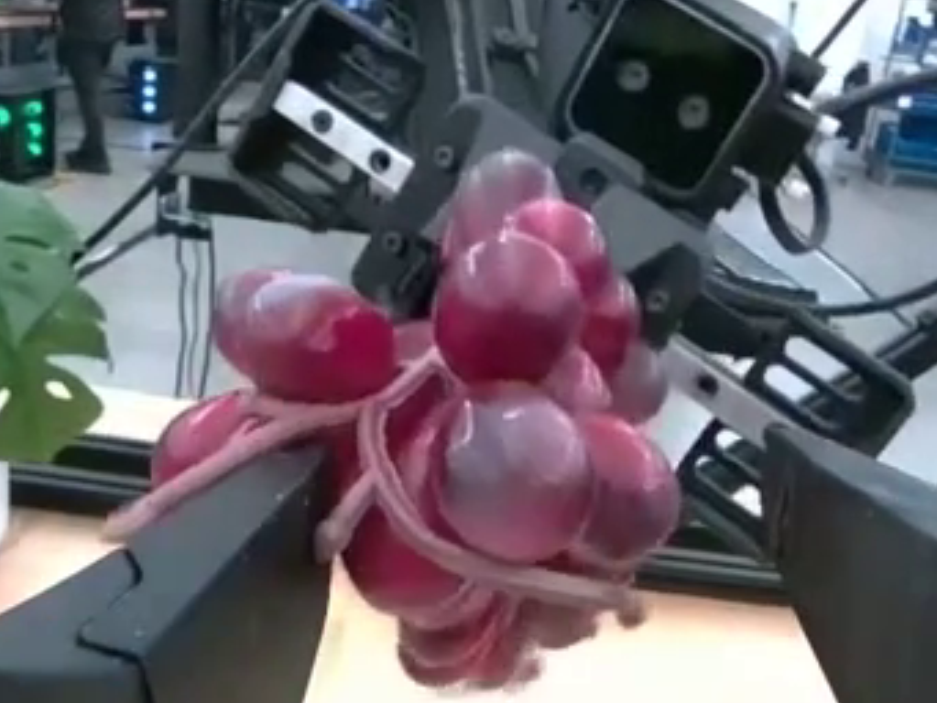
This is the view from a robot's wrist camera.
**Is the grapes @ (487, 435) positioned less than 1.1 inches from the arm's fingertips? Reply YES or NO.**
YES

